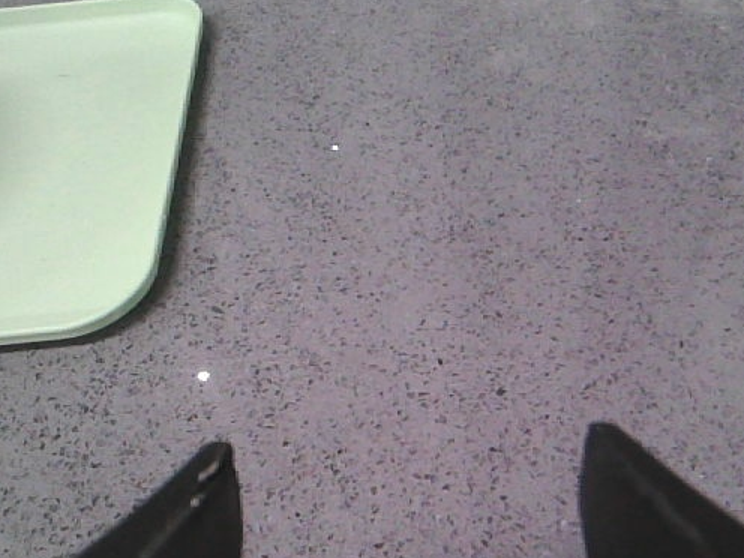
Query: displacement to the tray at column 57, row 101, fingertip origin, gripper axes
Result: Left 19.9 centimetres, up 2.1 centimetres, forward 32.9 centimetres.
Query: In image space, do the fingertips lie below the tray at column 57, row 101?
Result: Yes.
